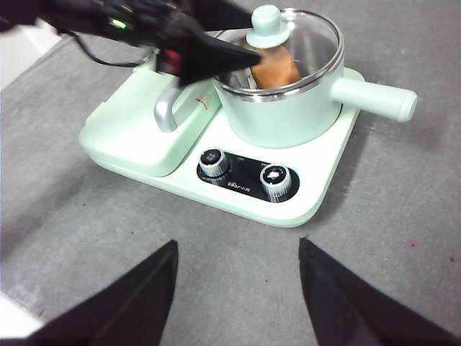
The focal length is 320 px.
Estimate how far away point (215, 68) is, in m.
0.33
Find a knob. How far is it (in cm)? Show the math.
Position in the image: (274, 176)
Edges: (272, 164), (279, 196)
Apparent span = √((279 - 272)² + (196 - 164)²) = 33 px
Actual span ≈ 3.7 cm
Depth = focal length · actual span / apparent span = 320 · 3.7 / 33 = 35.9 cm
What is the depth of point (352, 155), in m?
0.43
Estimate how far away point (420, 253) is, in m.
0.34
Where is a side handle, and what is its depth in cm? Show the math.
Position in the image: (391, 102)
Edges: (334, 85), (414, 108)
Apparent span = √((414 - 334)² + (108 - 85)²) = 83 px
Actual span ≈ 8.4 cm
Depth = focal length · actual span / apparent span = 320 · 8.4 / 83 = 32.4 cm
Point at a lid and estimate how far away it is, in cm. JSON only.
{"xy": [314, 43], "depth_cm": 39.6}
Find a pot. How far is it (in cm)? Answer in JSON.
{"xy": [284, 117], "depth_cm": 35.6}
